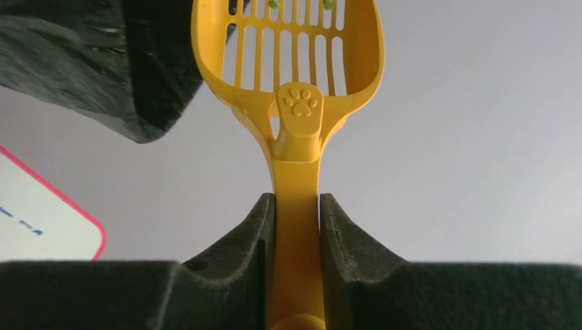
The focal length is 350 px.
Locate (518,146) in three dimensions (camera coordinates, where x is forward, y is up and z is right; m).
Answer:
(0.511, 0.028, 0.348)

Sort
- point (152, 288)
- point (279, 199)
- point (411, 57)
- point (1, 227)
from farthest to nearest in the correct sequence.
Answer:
point (411, 57) > point (1, 227) > point (279, 199) > point (152, 288)

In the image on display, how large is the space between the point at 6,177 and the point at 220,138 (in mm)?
232

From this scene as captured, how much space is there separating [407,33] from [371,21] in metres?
0.292

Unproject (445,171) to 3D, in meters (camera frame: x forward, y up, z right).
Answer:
(0.513, -0.010, 0.234)

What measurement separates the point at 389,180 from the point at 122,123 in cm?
40.9

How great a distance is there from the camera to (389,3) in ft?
1.447

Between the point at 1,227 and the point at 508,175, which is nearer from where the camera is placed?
the point at 1,227

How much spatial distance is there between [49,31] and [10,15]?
11 millimetres

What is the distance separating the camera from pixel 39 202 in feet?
1.231

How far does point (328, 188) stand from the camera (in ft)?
1.688

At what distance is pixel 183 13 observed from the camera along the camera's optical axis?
11.87 inches

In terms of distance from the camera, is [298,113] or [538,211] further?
[538,211]

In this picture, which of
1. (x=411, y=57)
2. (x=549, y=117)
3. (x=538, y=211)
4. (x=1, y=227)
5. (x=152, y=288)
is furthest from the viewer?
(x=538, y=211)

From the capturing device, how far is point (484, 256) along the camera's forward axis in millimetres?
567

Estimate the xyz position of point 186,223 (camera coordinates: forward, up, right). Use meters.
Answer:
(0.549, -0.093, -0.164)

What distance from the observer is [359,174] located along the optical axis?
504 millimetres

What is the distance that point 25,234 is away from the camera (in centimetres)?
35.7

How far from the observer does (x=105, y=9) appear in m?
0.116

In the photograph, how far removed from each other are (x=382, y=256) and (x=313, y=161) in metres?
0.071

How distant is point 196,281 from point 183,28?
1.000ft

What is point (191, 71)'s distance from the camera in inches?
11.16
